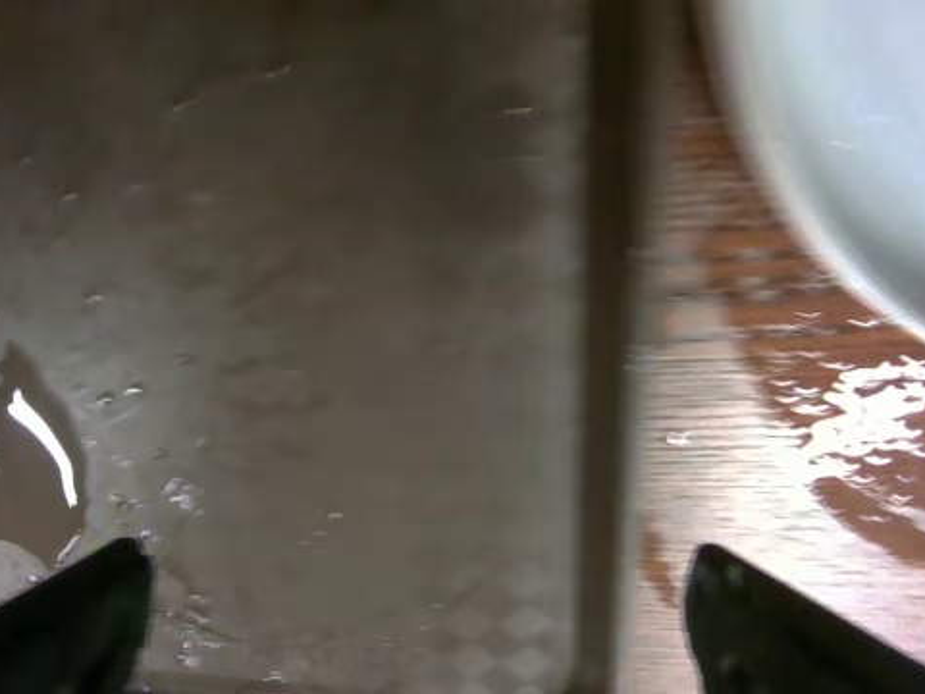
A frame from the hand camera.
In this image, the plates at x=893, y=133 sits on the gripper's right.
Moving straight along its axis, the tool tip reaches the level of the plates at x=893, y=133 after 1.9in.
